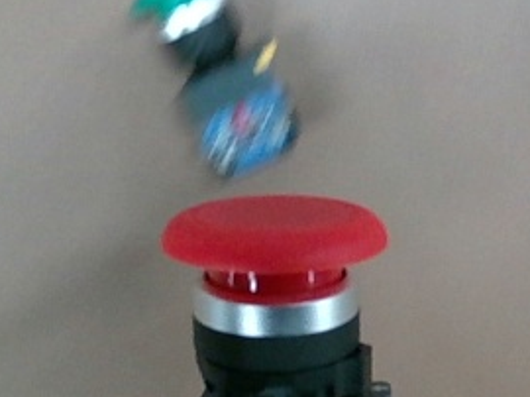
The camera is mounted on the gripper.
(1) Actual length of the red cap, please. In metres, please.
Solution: about 0.04 m
